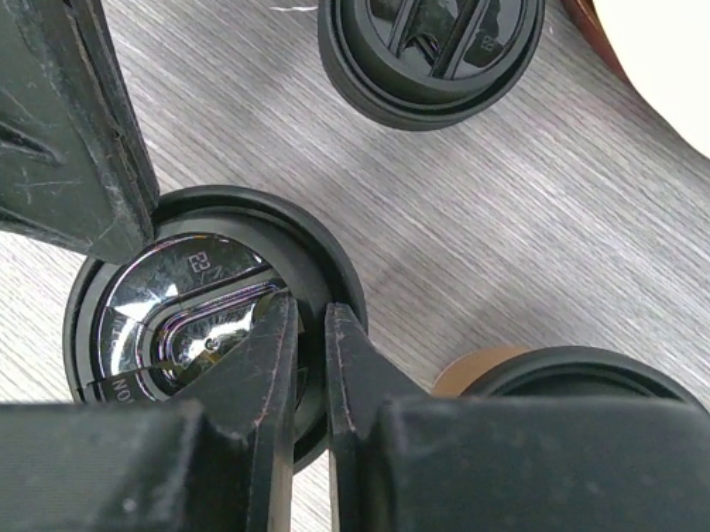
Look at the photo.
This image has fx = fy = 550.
Depth estimate for the spot at (x=261, y=196), please.
Roughly 15.3 cm.
need distance the spot at (x=700, y=178) to the black lid @ (x=151, y=322)
Roughly 23.8 cm.
In this picture, how far from the camera is the black lid @ (x=151, y=322)?
Roughly 14.6 cm.
From where this photo was taken, how far away is the spot at (x=267, y=433)?
Roughly 7.2 cm.
How far is the spot at (x=456, y=287) from me, looking through this camera?
Roughly 24.9 cm.
Q: distance between the spot at (x=456, y=287) and the spot at (x=58, y=71)?
Roughly 18.9 cm.
I need to know: is the spot at (x=498, y=93) over 50 cm from the camera?
No.
How far does the spot at (x=168, y=306) lie from the point of view of this shot?
Roughly 14.6 cm.
